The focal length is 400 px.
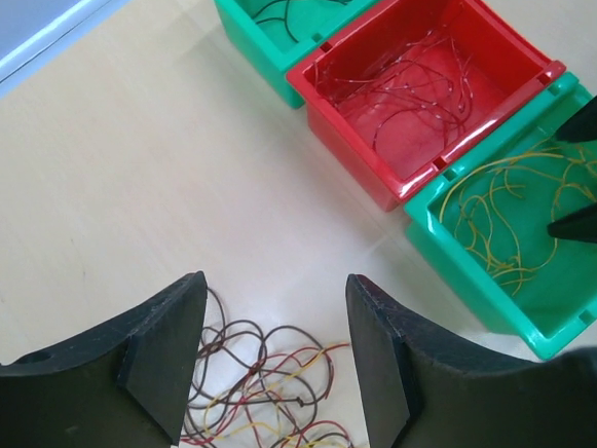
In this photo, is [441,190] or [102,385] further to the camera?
[441,190]

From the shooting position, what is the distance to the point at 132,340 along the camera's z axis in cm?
8.3

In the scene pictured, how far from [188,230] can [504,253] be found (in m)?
0.252

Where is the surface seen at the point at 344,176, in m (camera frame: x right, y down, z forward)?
(0.038, -0.040, 0.337)

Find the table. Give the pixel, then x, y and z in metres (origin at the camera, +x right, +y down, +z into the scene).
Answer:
(113,170), at (-0.164, -0.048, 0.353)

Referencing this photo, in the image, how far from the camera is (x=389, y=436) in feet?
0.278

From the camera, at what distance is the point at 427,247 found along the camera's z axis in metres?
0.295

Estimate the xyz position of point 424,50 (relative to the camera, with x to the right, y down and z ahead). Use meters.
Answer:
(0.109, -0.149, 0.352)

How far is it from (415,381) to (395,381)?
0.043ft

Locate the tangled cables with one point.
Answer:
(257,396)

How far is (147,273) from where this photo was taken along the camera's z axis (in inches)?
12.96

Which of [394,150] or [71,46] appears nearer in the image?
[394,150]

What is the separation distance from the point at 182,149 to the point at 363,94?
0.164 m

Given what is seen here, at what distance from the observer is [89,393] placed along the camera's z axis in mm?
63

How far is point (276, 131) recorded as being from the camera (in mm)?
350

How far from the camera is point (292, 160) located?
1.126 feet

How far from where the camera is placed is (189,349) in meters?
0.123

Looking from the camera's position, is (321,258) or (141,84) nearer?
(321,258)

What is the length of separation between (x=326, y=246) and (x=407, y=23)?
18.7cm

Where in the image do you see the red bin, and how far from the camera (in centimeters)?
(344, 134), 26.1 centimeters
